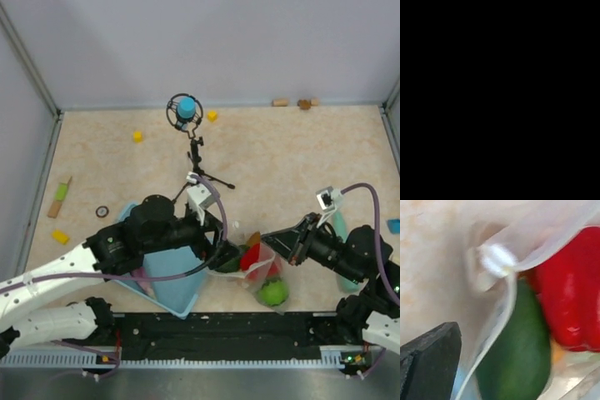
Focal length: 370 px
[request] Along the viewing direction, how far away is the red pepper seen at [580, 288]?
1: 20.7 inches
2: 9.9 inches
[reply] 2
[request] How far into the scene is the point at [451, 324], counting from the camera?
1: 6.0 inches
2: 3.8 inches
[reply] 1
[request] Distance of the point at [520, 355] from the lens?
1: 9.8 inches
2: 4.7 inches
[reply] 1
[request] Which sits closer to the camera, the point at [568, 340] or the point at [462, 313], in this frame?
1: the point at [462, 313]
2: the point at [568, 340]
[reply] 2
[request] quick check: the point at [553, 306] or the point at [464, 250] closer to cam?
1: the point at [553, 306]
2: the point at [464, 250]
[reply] 1
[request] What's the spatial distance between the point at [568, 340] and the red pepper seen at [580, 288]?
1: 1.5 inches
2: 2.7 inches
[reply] 1
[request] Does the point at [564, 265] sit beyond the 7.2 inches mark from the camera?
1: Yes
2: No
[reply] 1
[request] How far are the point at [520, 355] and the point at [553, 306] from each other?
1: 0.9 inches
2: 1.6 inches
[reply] 2
